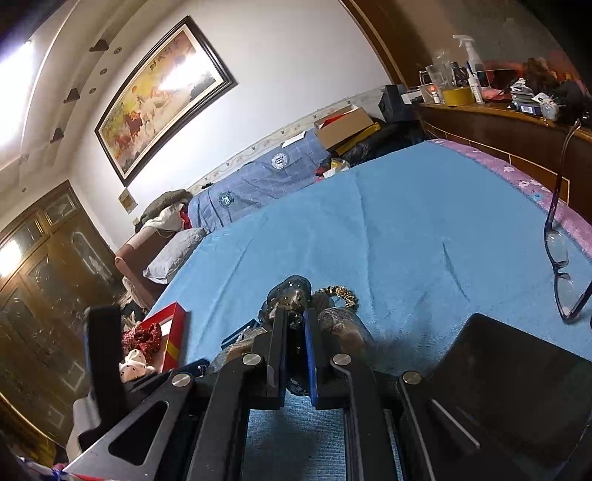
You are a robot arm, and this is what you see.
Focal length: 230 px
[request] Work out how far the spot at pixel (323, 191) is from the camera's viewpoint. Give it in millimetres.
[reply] Roughly 577 mm.
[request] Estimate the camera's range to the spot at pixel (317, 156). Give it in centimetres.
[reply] The camera is 150 cm from the spot at pixel (317, 156).
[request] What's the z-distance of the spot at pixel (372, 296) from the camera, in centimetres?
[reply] I'd estimate 24 cm.
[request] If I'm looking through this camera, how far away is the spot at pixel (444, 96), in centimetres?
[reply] It's about 47 cm away.
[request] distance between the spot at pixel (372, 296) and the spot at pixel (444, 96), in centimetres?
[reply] approx 73 cm
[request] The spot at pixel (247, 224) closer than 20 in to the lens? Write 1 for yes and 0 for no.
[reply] 0
